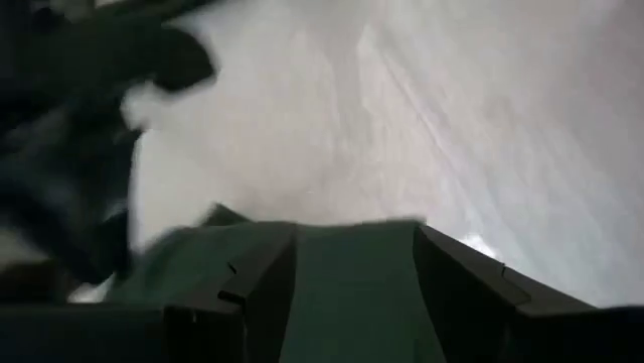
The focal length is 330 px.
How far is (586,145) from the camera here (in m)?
0.236

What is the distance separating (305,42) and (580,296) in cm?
31.8

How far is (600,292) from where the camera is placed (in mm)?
196

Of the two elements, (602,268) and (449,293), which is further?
(602,268)

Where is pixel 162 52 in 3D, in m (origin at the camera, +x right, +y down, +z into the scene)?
(-0.054, -0.044, 0.109)

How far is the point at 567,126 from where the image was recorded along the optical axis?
24.5 cm

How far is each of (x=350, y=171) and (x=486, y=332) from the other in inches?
8.43

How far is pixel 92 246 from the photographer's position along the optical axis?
0.520ft

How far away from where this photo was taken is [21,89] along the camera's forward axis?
0.411ft

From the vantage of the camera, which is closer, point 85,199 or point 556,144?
point 85,199

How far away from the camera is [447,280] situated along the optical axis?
8.0 centimetres

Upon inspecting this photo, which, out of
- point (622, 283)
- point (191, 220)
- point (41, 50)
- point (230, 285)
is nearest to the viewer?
point (230, 285)

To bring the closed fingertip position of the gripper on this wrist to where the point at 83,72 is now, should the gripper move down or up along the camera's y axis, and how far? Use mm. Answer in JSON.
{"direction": "up", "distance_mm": 57}

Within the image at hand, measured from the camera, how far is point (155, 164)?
33.3 cm

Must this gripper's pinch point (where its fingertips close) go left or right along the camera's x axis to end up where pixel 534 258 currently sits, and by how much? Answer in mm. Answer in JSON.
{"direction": "right", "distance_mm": 129}

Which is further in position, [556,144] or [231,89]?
[231,89]

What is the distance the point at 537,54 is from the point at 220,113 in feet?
0.979

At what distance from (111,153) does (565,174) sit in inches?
11.18

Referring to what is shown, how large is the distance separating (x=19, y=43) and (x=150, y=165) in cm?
21.7

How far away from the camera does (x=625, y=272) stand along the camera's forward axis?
0.197 metres

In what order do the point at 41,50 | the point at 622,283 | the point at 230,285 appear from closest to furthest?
the point at 230,285
the point at 41,50
the point at 622,283

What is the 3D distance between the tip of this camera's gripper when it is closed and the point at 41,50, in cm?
14.6

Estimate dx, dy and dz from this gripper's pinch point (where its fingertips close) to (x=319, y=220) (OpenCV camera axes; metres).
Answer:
(-0.013, 0.012, 0.157)

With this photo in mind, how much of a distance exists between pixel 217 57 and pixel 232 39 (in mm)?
29

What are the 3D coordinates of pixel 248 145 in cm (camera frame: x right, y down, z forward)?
(-7.1, -3.5, 31.1)

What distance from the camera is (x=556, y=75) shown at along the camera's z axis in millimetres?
263

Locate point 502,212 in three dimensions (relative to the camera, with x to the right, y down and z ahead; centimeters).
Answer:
(12.9, 2.1, 23.2)
